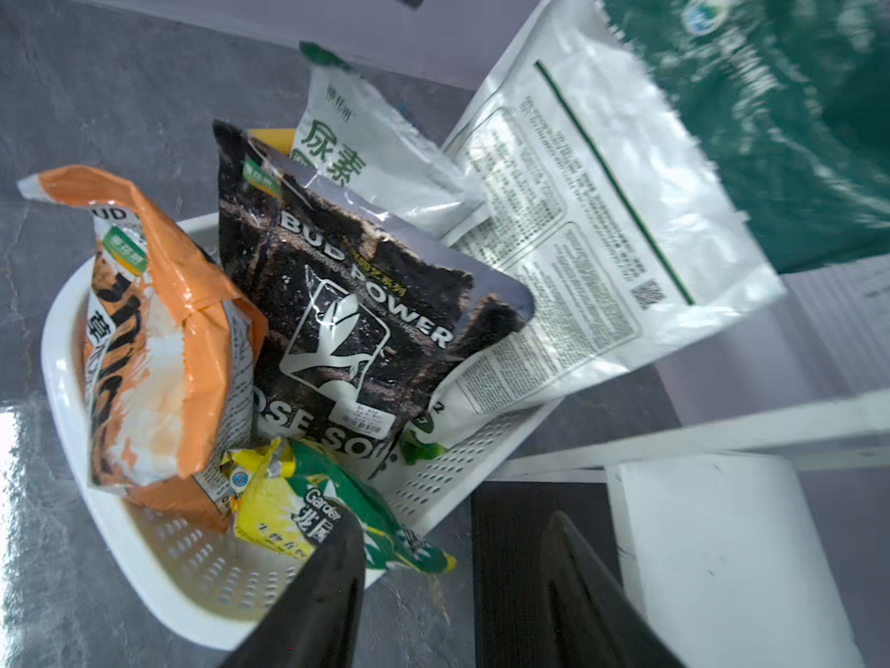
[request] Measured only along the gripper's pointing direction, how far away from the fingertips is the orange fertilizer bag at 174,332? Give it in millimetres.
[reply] The axial distance from the jaws to the orange fertilizer bag at 174,332 is 75 mm.
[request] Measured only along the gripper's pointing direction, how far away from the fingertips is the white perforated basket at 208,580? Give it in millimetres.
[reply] The axial distance from the jaws to the white perforated basket at 208,580 is 62 mm.
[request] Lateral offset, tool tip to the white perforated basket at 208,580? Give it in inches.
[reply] Lining my fingers up with the white perforated basket at 208,580 takes a sideways move of 5.3 in to the left.
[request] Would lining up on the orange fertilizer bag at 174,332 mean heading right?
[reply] No
